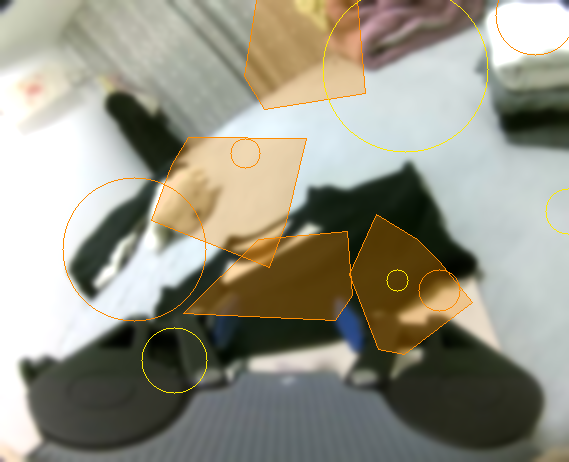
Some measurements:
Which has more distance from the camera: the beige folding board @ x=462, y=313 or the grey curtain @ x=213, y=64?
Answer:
The grey curtain.
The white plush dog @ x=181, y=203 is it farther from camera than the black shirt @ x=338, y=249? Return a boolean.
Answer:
True
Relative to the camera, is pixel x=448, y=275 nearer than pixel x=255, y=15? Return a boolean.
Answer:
True
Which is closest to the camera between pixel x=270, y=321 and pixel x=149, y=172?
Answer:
Pixel x=270, y=321.
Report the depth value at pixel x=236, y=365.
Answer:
222 mm.
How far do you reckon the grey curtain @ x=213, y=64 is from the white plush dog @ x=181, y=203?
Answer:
1906 mm.
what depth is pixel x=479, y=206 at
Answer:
181 mm.
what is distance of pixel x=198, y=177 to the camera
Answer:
606 mm.
